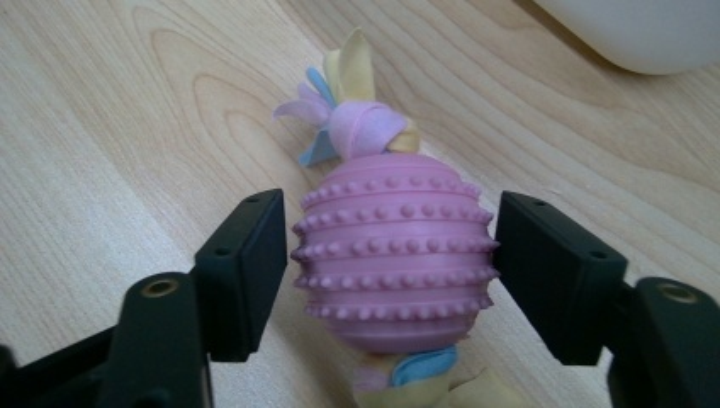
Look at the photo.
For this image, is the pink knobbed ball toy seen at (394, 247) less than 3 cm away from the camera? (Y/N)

N

